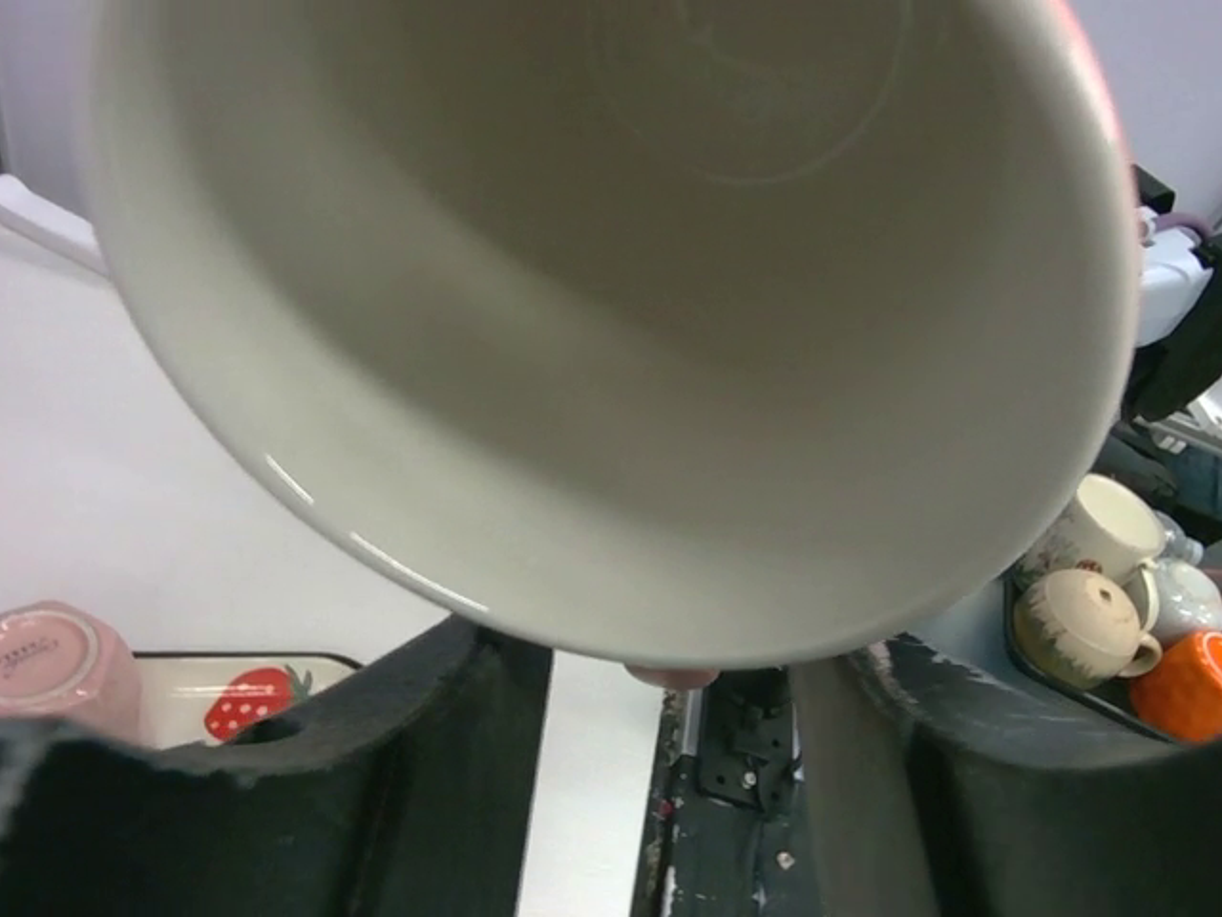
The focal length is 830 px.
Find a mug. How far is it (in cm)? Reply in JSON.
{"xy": [583, 297], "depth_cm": 11.3}
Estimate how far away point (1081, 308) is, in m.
0.056
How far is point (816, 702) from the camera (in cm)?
10.6
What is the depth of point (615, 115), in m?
0.119
